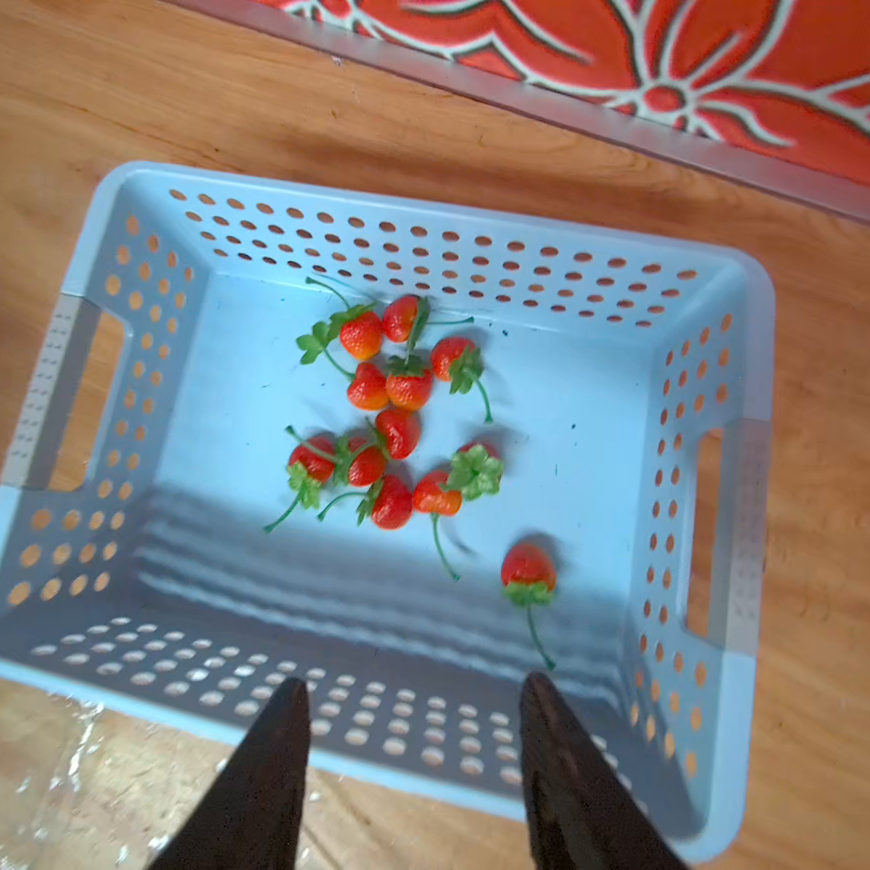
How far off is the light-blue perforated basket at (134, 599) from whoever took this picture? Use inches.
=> 10.6 inches.
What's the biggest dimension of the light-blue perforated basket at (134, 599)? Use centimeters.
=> 30.7 centimeters.
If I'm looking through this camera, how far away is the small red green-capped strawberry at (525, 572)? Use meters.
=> 0.246 meters.
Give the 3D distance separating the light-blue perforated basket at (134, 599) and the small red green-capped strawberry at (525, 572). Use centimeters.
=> 21.3 centimeters.
